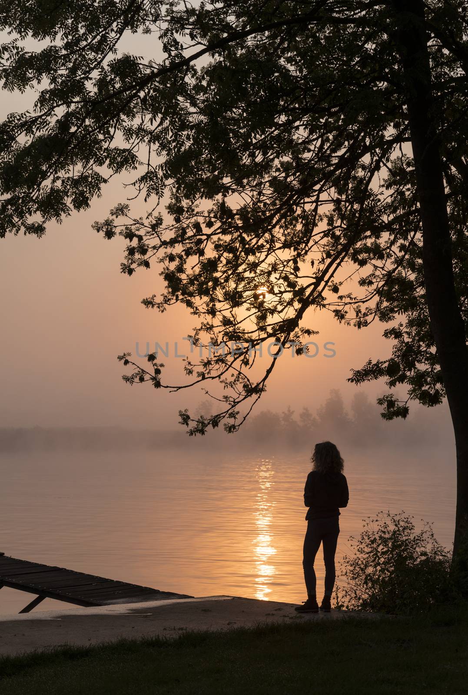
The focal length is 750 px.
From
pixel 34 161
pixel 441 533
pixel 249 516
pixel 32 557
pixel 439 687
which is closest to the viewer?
pixel 439 687

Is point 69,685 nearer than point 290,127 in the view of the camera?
Yes

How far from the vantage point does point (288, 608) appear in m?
10.5

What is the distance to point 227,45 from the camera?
41.5 ft

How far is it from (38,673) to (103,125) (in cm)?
882

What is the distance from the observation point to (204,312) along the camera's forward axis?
15234 millimetres

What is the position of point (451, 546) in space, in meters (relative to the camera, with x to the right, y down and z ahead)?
(9.39, 8.61, 32.41)

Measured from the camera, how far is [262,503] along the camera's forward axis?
56938 millimetres

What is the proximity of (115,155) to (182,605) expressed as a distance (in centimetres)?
755

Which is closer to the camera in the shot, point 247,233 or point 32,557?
point 247,233

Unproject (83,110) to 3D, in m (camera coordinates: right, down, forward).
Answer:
(-2.49, -3.92, 12.41)

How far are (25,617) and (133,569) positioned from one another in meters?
19.5

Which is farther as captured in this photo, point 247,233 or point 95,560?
point 95,560

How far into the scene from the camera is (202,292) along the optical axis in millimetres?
15016

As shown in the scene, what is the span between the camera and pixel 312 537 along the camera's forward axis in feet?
32.9

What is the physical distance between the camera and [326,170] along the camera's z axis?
15.1 metres

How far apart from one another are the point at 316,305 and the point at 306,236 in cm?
148

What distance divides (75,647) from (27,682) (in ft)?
3.56

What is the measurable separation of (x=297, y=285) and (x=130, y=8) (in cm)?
594

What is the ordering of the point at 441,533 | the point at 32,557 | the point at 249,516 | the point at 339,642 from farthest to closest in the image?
the point at 249,516 → the point at 441,533 → the point at 32,557 → the point at 339,642

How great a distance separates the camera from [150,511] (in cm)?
5131

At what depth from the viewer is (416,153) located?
43.4ft

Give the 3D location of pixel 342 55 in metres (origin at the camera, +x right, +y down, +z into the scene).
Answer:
(1.89, -5.08, 13.02)
